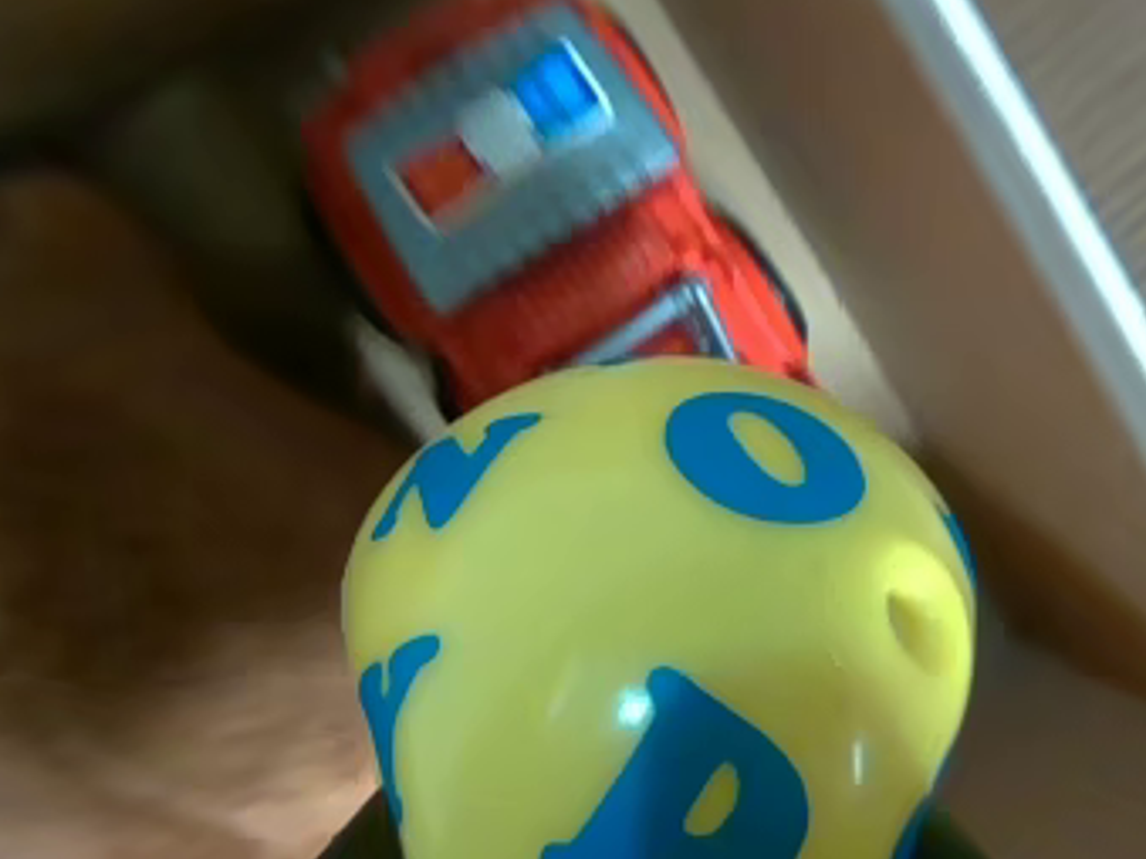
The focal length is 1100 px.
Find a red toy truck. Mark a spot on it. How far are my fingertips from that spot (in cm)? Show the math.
Where the fingertips would meet: pixel (622, 811), depth ≈ 9.5 cm
Red toy truck: pixel (539, 248), depth ≈ 14.9 cm
Ahead = object depth - fingertip depth = 14.9 - 9.5 = 5.4 cm
Right of the fingertips ≈ -1.2 cm
Down from the fingertips ≈ -5.7 cm
Straight-line distance = √(ahead² + right² + down²) = √(5.4² + (-1.2)² + (-5.7)²) = 7.9 cm
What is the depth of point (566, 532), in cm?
7.3
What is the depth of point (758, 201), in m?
0.214
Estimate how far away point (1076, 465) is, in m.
0.153
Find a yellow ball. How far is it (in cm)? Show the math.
Position in the image: (660, 569)
Edge pixels: (364, 696), (965, 689)
Span in the image = √((965 - 364)² + (696 - 689)²) = 601 px
Actual span ≈ 4.1 cm
Distance = focal length × actual span / span in the image = 1100 × 4.1 / 601 = 7.5 cm
